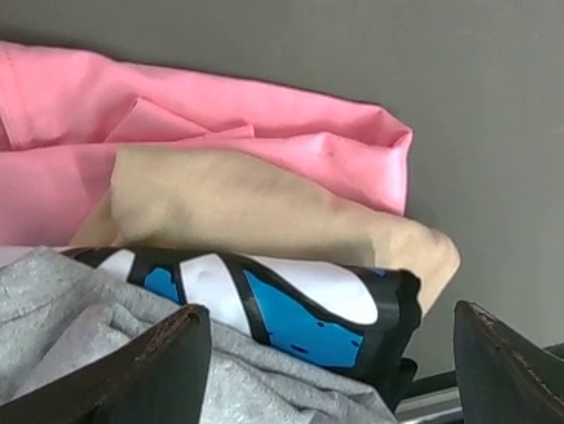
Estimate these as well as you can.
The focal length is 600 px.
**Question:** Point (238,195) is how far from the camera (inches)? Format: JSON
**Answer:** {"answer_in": 10.1}

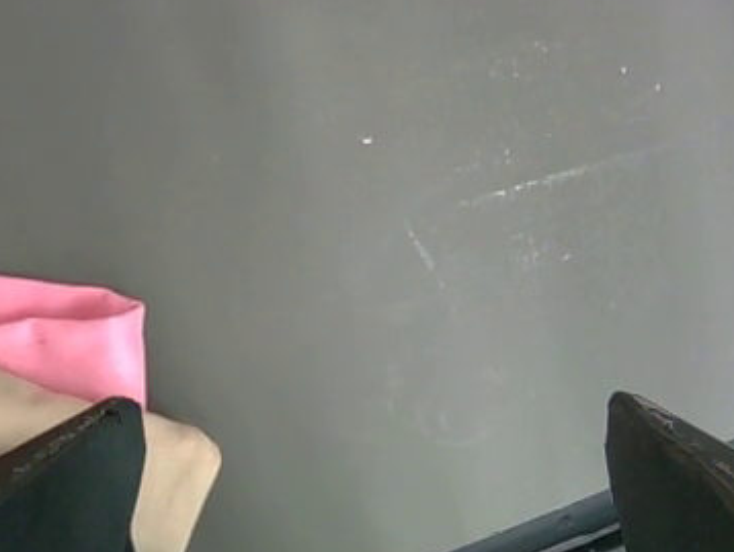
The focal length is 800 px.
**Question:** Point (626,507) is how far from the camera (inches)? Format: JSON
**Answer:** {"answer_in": 5.3}

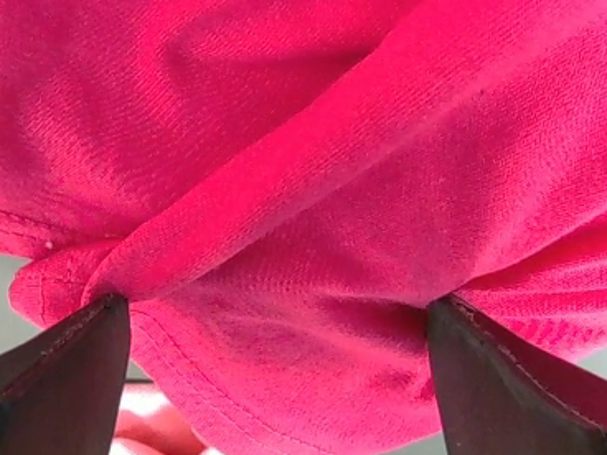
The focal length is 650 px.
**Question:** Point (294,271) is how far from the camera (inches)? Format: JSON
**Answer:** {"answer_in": 5.1}

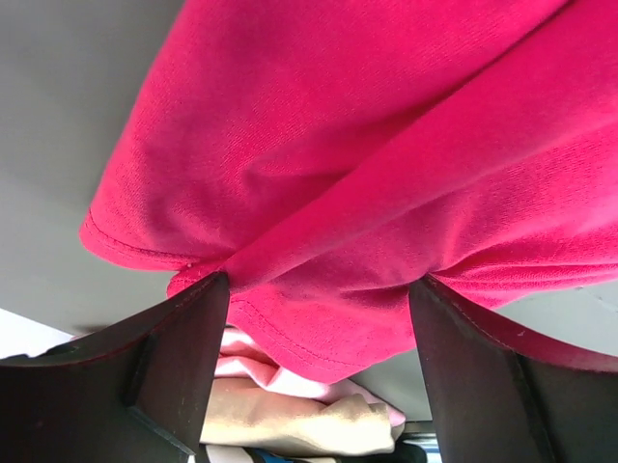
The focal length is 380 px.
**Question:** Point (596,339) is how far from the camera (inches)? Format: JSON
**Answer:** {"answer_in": 6.7}

